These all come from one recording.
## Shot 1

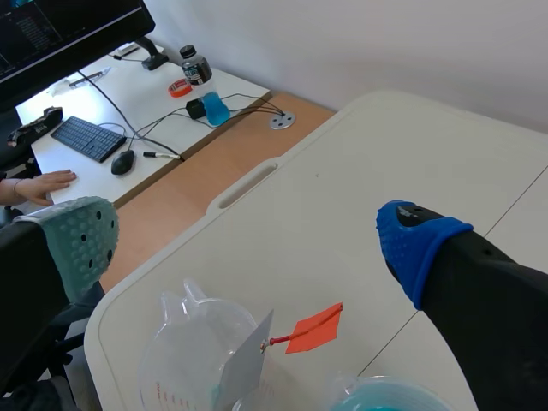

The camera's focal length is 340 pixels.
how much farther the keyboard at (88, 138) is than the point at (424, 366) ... 837 mm
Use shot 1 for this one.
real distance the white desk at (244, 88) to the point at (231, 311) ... 938 mm
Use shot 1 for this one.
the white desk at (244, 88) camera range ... 1081 mm
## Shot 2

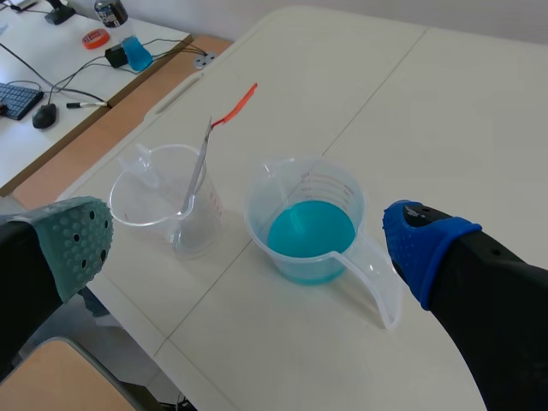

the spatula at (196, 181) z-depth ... 284 mm
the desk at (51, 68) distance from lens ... 1092 mm
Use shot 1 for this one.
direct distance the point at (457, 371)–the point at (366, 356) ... 74 mm
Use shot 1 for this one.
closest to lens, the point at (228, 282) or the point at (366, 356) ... The point at (366, 356)
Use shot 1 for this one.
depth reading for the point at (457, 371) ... 273 mm
